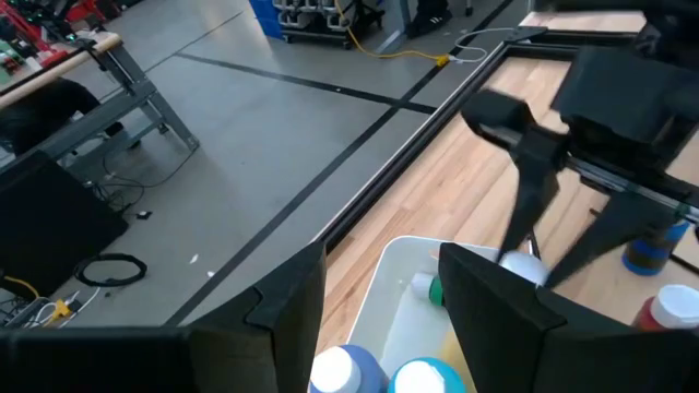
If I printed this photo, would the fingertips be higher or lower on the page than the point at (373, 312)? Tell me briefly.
The fingertips are higher in the photo.
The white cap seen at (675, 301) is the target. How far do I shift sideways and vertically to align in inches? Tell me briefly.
Just 8.4 in right and 3.7 in down.
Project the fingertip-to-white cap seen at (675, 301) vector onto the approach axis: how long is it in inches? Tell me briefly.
4.3 in forward.
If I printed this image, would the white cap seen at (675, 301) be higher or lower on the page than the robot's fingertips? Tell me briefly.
The white cap seen at (675, 301) is lower in the image.
